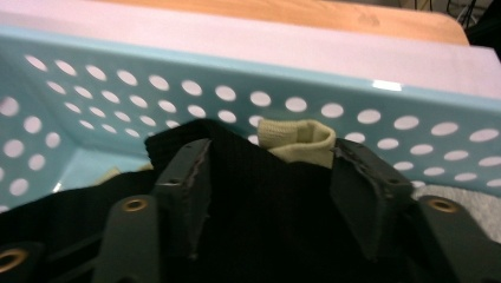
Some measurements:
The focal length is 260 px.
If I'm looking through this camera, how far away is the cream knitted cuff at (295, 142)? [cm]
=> 10.2 cm
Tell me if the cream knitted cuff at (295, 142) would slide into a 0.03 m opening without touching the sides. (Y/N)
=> Y
